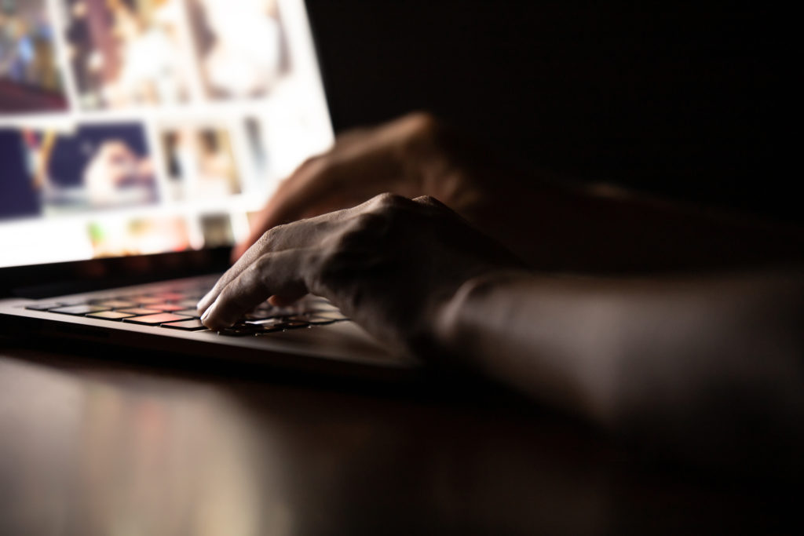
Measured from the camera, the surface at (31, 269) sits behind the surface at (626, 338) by 10 inches.
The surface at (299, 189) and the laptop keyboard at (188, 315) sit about 8 inches from each other.
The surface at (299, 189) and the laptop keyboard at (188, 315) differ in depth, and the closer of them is the laptop keyboard at (188, 315).
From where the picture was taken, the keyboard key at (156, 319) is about 15 inches away.
